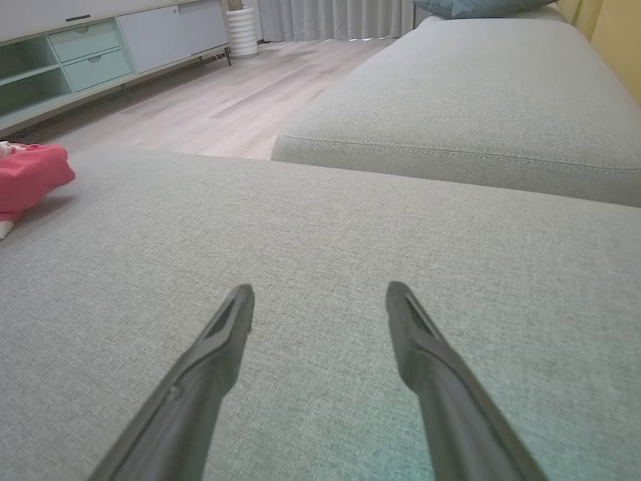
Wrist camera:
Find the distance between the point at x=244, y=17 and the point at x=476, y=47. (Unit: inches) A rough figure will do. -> 114 inches
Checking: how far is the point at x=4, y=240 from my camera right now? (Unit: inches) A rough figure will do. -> 11 inches
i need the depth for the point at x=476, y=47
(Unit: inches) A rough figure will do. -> 30 inches
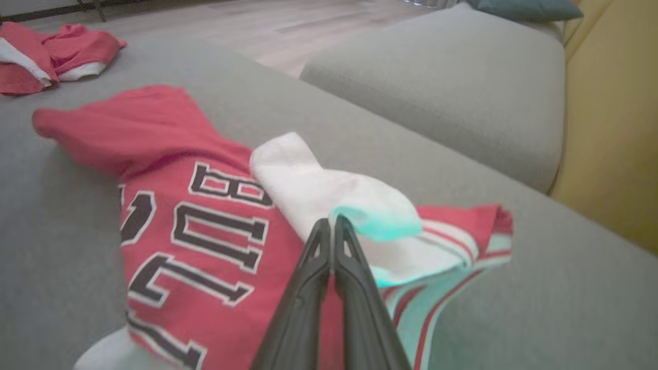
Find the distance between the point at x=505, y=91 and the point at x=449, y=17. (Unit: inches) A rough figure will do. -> 25 inches
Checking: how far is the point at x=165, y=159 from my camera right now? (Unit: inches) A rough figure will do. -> 7 inches
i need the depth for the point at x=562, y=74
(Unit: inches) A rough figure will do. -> 28 inches
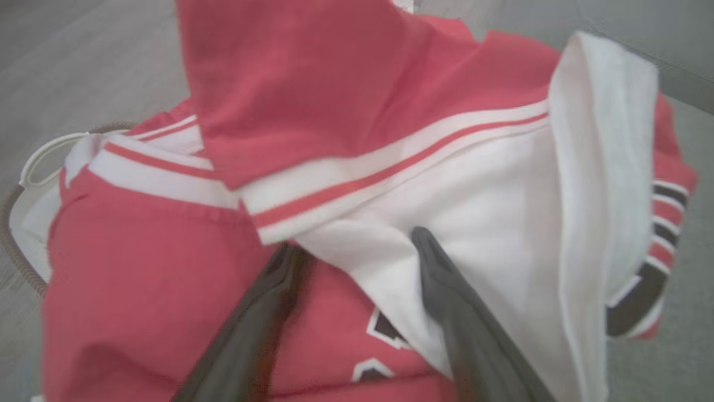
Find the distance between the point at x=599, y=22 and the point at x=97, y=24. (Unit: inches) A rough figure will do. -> 48 inches
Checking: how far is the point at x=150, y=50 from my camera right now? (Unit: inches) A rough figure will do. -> 28 inches
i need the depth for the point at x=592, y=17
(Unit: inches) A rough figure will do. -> 13 inches
